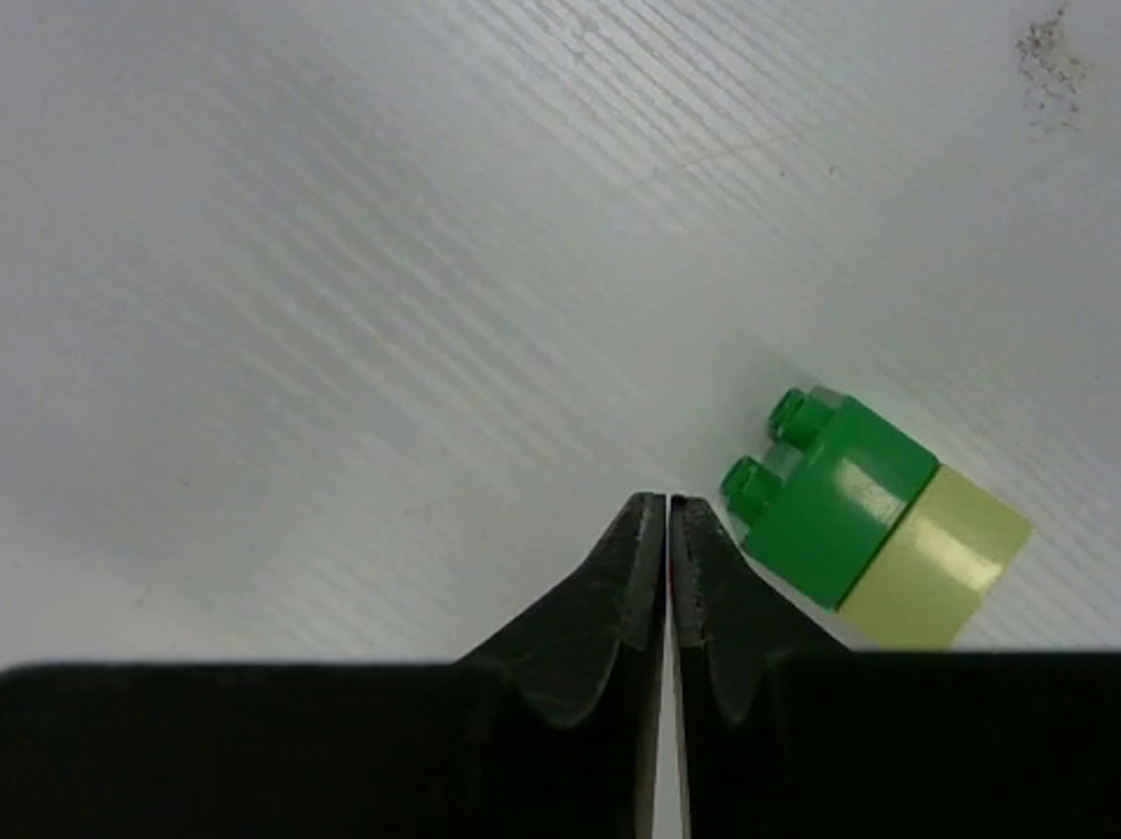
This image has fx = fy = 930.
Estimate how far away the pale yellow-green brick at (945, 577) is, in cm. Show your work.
Physical size ~ 1.9 cm
Endpoints: (889, 537), (980, 603)
Size in pixels = sqrt((980 - 889)**2 + (603 - 537)**2) = 112 px
Distance from the camera = focal length * physical size / size in pixels = 930 * 1.9 / 112 = 15.8 cm
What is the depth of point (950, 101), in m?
0.178
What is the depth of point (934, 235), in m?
0.180
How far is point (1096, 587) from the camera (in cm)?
18.5
